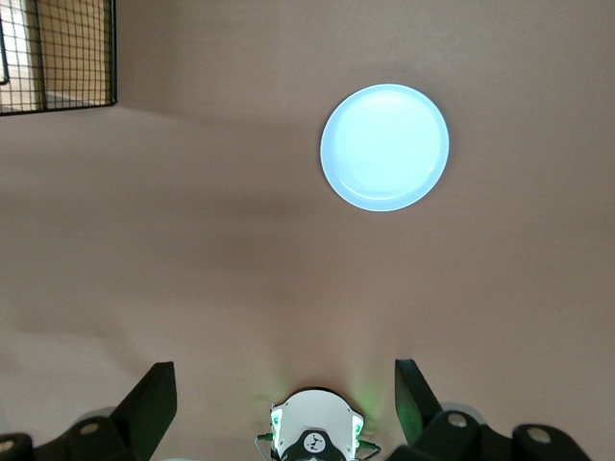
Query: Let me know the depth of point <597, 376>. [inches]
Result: Roughly 26.6 in from the viewpoint.
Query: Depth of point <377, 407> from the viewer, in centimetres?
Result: The depth is 74.6 cm.
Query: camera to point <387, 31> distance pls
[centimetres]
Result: About 49.8 cm from the camera.
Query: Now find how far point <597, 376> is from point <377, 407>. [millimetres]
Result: They're about 407 mm apart.
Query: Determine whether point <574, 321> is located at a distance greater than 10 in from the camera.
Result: yep
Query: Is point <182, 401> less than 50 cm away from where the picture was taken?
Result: nope
